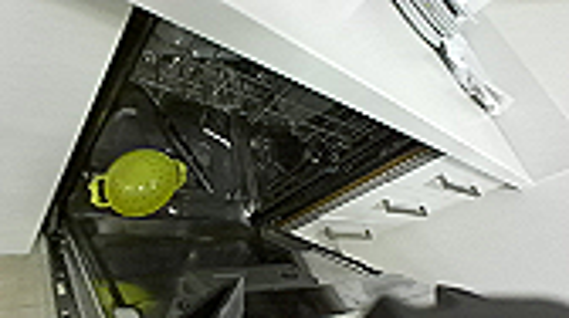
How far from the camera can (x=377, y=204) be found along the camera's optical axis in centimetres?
92.0

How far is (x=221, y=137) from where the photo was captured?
1196mm

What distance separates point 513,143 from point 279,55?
997 mm

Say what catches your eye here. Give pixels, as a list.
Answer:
- yellow-green bowl [137,177]

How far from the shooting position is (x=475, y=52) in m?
1.088

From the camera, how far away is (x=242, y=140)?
1.188 meters

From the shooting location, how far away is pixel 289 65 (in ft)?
1.004

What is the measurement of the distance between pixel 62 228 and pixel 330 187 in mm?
628

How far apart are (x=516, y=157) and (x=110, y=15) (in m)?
1.117

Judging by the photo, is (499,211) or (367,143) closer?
(367,143)

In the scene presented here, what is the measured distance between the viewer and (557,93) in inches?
36.46

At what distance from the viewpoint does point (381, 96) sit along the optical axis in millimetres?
382

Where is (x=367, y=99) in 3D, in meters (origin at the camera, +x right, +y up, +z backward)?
(0.103, 0.074, -0.383)

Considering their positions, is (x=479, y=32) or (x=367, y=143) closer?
(x=367, y=143)

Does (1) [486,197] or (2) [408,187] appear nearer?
(2) [408,187]

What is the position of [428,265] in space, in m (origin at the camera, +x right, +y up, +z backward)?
(0.501, -0.371, -1.068)

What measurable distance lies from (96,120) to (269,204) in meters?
0.643

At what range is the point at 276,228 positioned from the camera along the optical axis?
0.951 m
